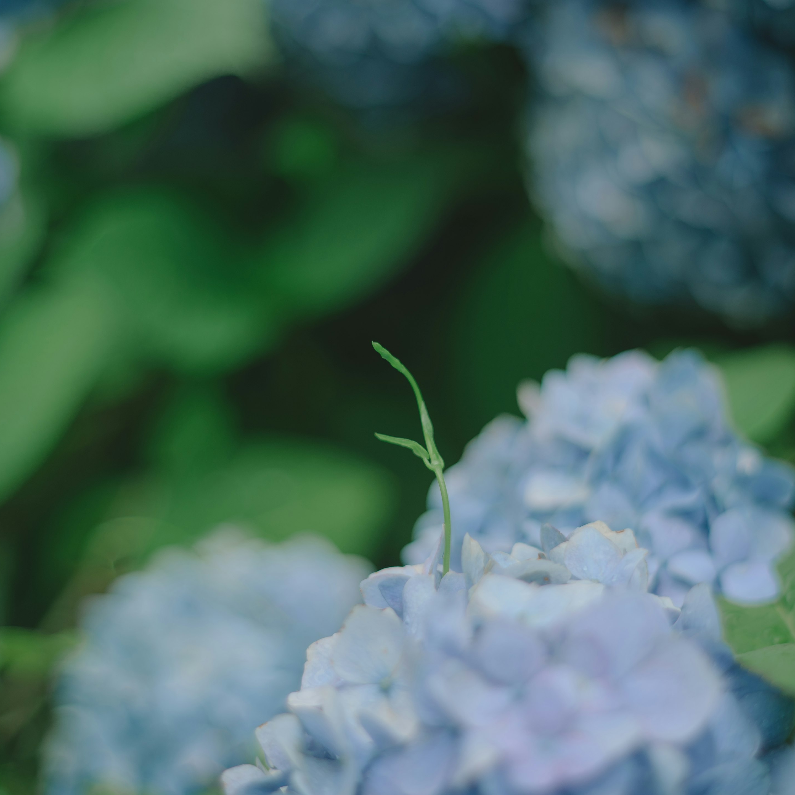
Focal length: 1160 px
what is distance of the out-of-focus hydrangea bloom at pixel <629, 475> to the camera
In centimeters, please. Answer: 44.3 centimeters
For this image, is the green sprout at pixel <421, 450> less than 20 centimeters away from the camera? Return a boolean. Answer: False
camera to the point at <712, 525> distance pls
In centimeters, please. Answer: 42.7 centimeters
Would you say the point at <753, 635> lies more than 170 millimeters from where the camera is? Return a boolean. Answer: True
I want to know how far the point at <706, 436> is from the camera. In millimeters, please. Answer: 452 millimeters
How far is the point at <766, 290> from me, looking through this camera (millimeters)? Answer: 648 millimeters
